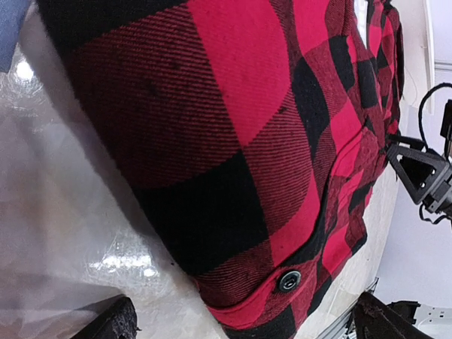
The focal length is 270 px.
Is `depth(the flannel seen at (243, 116)) - depth(the button seen at (288, 282))` negative or positive? negative
If I tell someone to run a cable straight from the camera to one object, which needs more cable, the flannel seen at (243, 116) or the button seen at (288, 282)? the button
